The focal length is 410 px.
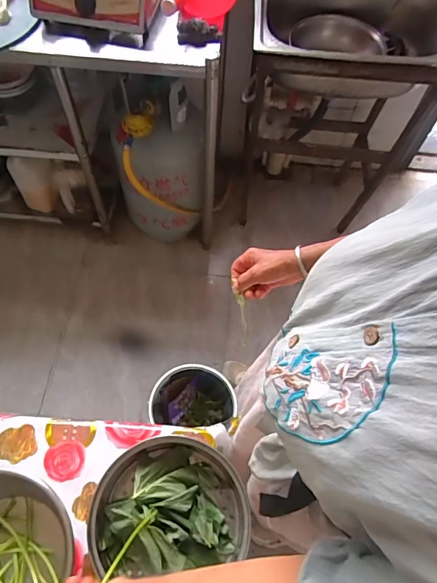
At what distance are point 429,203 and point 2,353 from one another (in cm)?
149.6

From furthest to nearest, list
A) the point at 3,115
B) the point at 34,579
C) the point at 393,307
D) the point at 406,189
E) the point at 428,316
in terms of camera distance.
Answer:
the point at 406,189, the point at 3,115, the point at 34,579, the point at 393,307, the point at 428,316

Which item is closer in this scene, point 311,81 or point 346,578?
point 346,578

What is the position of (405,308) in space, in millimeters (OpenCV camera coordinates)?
(130, 12, 291)

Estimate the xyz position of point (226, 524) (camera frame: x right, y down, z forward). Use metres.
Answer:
(0.013, 0.435, 0.755)

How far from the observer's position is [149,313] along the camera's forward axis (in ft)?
5.138

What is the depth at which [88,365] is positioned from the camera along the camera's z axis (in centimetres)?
147.5

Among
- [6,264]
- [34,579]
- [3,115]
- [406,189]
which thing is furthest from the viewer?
[406,189]

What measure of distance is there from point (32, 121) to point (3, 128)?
101mm

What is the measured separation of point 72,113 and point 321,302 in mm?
1026

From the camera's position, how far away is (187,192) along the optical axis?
55.28 inches

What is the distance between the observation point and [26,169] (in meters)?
1.403

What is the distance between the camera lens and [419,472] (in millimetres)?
241

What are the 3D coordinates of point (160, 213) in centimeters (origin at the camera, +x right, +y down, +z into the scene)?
(-21.5, -28.5, 148.8)

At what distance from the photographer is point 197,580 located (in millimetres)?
418

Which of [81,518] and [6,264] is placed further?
[6,264]

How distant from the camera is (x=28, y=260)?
1.556 meters

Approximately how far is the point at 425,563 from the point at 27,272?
5.203ft

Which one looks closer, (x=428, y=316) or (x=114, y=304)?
(x=428, y=316)

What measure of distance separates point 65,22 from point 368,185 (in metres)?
1.165

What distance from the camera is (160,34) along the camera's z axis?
3.377 ft

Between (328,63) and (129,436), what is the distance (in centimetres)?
103.4

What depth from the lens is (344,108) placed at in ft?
5.494
